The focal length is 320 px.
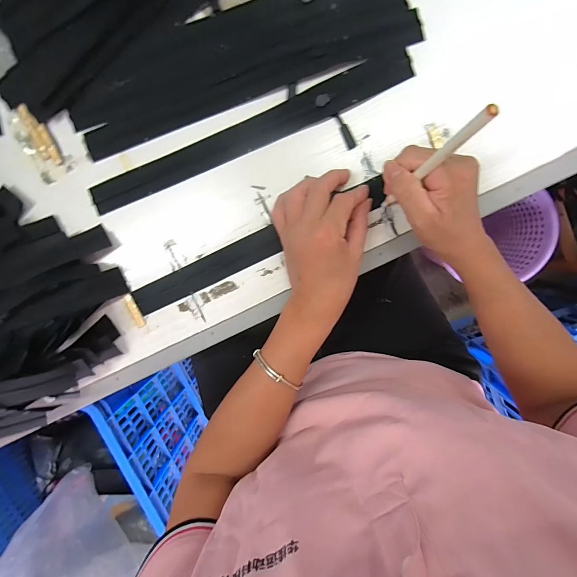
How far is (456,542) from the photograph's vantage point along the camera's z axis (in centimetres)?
17.9

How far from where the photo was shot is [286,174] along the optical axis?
13.17 inches

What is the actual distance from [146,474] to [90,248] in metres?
0.458

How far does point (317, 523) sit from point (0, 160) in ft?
1.513

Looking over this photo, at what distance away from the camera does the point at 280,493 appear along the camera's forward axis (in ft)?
0.821

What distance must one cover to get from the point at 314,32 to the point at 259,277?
0.246m

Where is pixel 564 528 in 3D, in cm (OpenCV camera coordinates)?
(14.2, 12.3, 16.5)

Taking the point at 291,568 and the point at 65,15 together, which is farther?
the point at 65,15

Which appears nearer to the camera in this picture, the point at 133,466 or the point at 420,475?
the point at 420,475

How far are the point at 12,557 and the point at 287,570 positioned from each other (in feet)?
2.301

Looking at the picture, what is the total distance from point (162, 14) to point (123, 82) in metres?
0.075

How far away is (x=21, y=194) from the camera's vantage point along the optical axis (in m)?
0.349

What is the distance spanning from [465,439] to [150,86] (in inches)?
16.39

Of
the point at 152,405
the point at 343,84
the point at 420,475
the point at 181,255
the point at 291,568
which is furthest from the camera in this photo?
the point at 152,405

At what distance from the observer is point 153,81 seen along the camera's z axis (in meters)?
0.324

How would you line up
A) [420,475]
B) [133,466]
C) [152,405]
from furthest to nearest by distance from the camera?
[152,405]
[133,466]
[420,475]

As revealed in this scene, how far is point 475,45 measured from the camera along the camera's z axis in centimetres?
30.6

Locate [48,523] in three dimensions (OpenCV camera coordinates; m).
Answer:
(-0.465, 0.454, 0.623)

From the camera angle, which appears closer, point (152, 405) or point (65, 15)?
point (65, 15)

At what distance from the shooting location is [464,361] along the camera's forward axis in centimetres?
44.5

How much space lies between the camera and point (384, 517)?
208mm

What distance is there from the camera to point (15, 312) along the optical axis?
1.024 ft

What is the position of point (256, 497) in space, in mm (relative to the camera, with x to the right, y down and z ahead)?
(-26, 168, 257)
